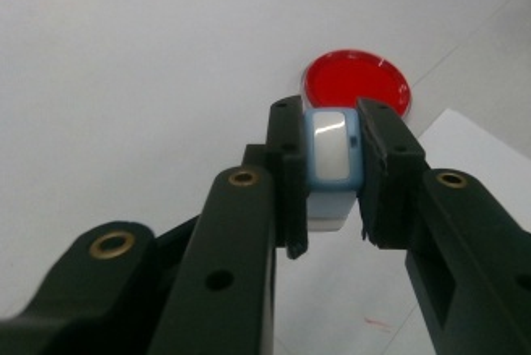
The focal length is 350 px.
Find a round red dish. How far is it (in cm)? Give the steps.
Location: (350, 75)
Opposite edges: (305, 75), (406, 85)
Size in the image = √((406 - 305)² + (85 - 75)²) = 101 px
Actual size ≈ 7.4 cm
Depth = focal length · actual size / size in the image = 350 · 7.4 / 101 = 25.6 cm
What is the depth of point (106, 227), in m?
0.065
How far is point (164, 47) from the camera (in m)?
0.271
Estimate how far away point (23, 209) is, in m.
0.189
